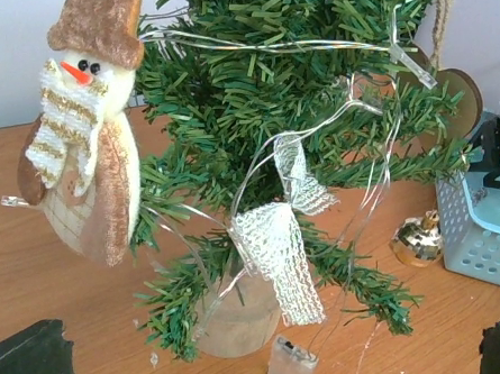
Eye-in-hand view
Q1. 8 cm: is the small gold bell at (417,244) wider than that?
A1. Nope

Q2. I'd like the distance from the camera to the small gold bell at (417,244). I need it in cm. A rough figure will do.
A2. Maybe 31 cm.

